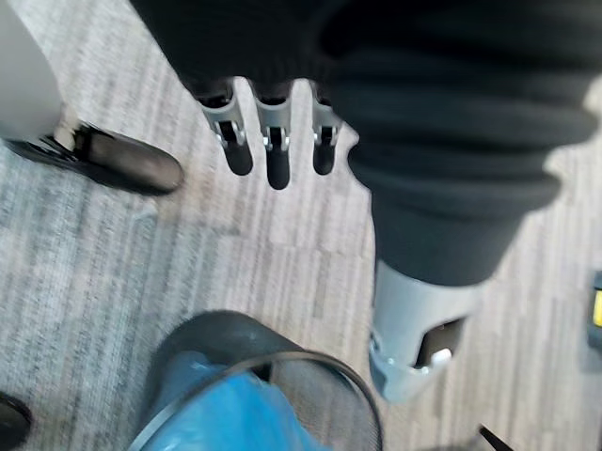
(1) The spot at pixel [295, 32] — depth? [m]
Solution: 0.054 m
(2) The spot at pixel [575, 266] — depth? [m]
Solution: 0.931 m
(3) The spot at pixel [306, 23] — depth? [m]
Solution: 0.052 m
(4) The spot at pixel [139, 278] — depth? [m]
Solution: 0.390 m
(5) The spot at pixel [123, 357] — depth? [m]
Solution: 0.384 m
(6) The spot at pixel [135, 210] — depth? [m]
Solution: 0.386 m
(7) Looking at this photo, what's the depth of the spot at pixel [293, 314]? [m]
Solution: 0.482 m
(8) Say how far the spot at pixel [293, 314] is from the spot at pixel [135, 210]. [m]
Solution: 0.283 m
